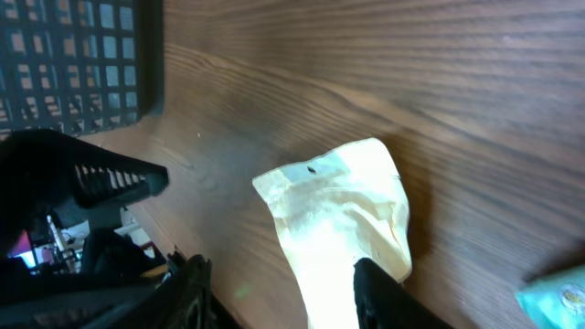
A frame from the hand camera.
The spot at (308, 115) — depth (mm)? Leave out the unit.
263
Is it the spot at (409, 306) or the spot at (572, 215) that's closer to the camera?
spot at (409, 306)
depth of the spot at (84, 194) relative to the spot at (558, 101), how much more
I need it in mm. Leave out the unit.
43
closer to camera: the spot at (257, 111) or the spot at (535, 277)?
spot at (535, 277)
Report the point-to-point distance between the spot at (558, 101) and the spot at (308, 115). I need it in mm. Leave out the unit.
166
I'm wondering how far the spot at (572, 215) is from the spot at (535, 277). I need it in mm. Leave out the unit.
42
